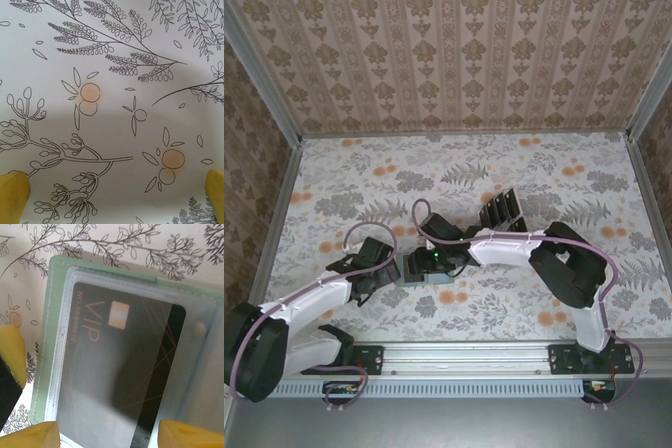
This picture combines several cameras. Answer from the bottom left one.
Prompt: Is moving up or moving down in the wrist cam view what aims the gripper at the glossy black credit card near (116, 373)? Tell me briefly.
Response: That's a move up.

Prompt: If the end effector should aim straight at the card holder near (47, 321), what in-plane move is needed? Roughly is fine. Tell me briefly.
Response: 36mm to the left and 26mm up, then it's aligned.

Prompt: How far is it, along the gripper's heading, from the fingertips to the card holder near (47, 321)? Roughly is fine. Tell me briefly.
Response: 61mm forward.

Prompt: if the hand moves 61mm straight ahead, does it still fall short of the glossy black credit card near (116, 373)
Yes or no?
Response: No.

Prompt: Side offset from my fingertips to the glossy black credit card near (116, 373)? Roughly is fine. Tell me briefly.
Response: For the glossy black credit card near (116, 373): 4mm to the right.

